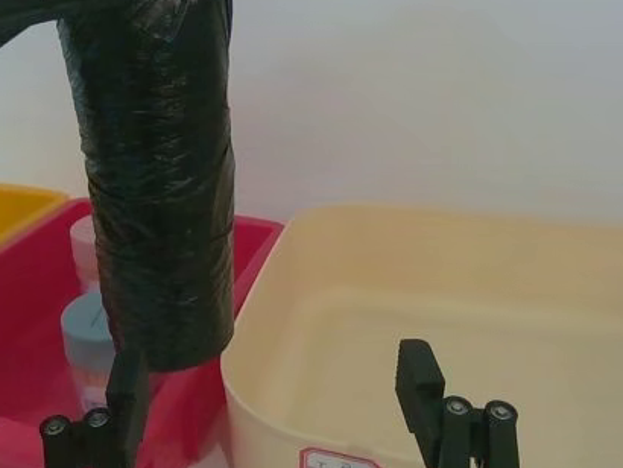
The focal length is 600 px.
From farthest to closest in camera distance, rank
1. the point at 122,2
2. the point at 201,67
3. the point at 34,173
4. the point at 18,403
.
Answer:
the point at 34,173
the point at 18,403
the point at 201,67
the point at 122,2

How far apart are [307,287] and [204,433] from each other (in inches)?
6.13

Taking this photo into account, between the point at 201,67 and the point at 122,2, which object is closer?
the point at 122,2

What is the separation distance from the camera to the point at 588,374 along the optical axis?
0.415 m

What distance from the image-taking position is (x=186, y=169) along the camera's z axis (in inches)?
6.64

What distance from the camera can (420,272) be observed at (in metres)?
0.466

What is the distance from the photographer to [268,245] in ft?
1.305

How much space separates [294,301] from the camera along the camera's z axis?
43.4 centimetres

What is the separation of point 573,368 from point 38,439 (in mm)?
341

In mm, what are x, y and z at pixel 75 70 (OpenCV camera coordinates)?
(-63, -44, 155)

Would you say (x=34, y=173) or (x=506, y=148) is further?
(x=34, y=173)

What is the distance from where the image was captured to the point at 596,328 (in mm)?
456

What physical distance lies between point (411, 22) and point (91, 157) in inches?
13.48

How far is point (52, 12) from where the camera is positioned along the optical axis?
4.99 inches

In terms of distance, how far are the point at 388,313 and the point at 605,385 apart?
0.147m

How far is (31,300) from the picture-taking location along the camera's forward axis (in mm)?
408

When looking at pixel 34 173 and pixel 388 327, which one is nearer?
pixel 388 327

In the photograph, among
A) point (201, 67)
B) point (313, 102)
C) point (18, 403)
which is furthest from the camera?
point (313, 102)

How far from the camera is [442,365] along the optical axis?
1.353 feet

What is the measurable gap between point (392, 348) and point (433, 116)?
0.607 feet

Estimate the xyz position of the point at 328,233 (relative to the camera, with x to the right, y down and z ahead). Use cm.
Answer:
(1.2, -0.1, 45.7)

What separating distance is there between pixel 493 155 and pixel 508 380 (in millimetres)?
178

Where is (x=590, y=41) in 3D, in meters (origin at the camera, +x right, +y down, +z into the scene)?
(0.194, -0.135, 0.437)
